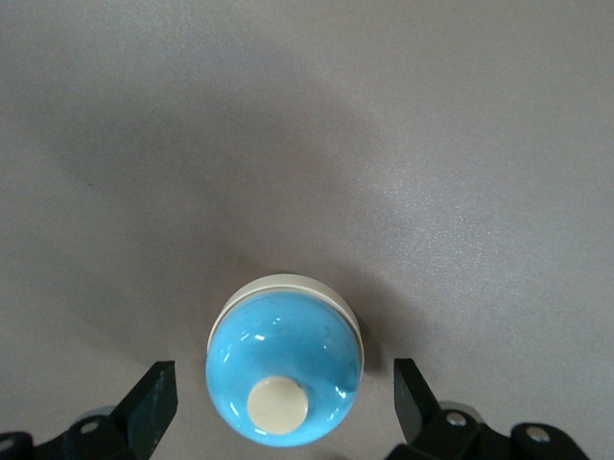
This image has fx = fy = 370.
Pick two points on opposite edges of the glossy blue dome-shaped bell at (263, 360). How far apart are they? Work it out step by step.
True size ≈ 5.8 cm
Edges: (206, 360), (364, 360)
Size in the image = 364 − 206 = 158 px
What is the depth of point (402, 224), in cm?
15.1
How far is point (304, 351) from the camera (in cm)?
12.3
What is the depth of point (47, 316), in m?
0.160
